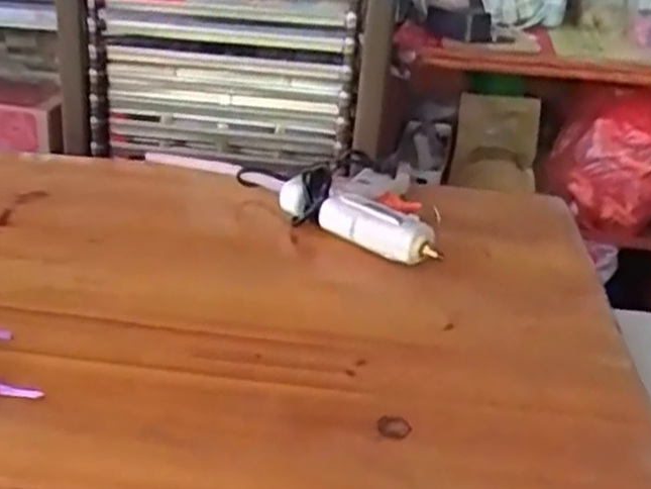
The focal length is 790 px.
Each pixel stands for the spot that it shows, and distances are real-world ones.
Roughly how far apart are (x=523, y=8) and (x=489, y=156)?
1.197 ft

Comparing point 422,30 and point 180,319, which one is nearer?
point 180,319

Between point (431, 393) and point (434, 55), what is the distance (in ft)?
3.389

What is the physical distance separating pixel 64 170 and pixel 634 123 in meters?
1.089

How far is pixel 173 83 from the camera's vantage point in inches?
61.75

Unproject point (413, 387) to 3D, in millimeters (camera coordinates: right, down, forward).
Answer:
(62, 101, 565)

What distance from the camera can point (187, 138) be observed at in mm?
1650

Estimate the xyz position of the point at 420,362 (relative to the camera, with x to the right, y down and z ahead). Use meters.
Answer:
(0.071, 0.088, 0.596)

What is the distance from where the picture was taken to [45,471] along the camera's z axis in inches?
18.24

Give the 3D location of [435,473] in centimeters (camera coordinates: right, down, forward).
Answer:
(6.5, 13.5, 47.4)

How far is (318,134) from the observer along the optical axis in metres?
1.640

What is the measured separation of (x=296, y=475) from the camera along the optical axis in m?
0.474

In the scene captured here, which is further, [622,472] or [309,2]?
[309,2]

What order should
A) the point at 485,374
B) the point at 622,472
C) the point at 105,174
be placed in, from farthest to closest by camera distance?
1. the point at 105,174
2. the point at 485,374
3. the point at 622,472

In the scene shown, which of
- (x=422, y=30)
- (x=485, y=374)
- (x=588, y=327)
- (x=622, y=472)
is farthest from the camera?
(x=422, y=30)

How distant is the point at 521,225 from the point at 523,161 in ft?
3.971

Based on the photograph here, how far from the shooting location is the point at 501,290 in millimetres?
710

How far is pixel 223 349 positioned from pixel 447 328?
180 millimetres

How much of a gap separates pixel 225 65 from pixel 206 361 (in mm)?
1096

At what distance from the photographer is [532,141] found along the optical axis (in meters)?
1.936

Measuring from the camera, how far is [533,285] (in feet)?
2.349

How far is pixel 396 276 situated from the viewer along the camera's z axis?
712 mm

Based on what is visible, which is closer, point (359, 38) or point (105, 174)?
point (105, 174)
